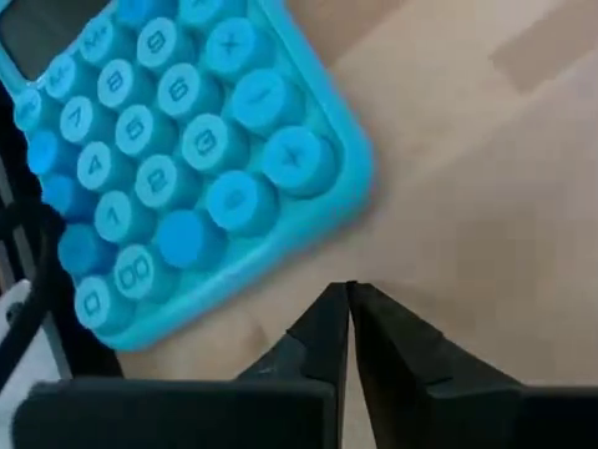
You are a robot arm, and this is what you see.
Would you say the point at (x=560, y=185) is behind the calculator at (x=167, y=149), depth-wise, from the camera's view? no
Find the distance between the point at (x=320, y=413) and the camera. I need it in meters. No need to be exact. 0.03
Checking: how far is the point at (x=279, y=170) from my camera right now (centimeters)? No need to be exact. 12
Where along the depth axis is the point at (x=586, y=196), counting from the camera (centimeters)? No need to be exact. 10
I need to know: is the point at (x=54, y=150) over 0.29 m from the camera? no
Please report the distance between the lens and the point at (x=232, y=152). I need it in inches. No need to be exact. 5
